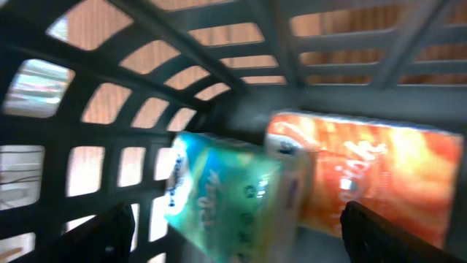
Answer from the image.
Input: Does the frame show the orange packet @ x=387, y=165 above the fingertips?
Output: Yes.
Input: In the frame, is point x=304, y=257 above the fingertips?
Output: No.
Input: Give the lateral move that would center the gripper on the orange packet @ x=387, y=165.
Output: Should be 59mm to the right.
